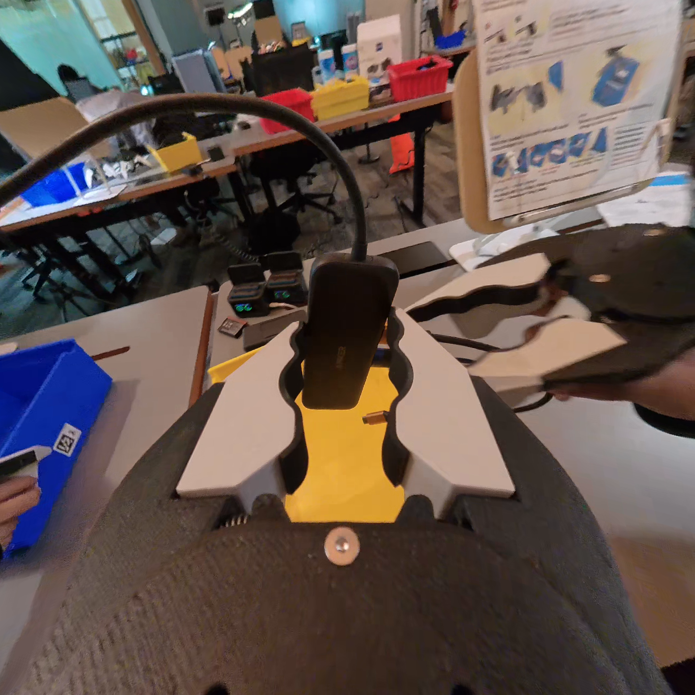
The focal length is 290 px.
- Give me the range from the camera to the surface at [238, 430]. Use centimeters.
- It's roughly 7.6 centimeters from the lens.
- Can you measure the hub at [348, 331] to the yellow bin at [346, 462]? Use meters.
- The distance is about 0.288 meters.
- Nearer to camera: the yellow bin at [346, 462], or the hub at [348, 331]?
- I'd say the hub.
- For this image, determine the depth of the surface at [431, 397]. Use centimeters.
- 8.7 centimeters from the camera.
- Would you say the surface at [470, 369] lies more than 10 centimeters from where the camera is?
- Yes.
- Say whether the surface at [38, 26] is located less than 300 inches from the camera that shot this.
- Yes.
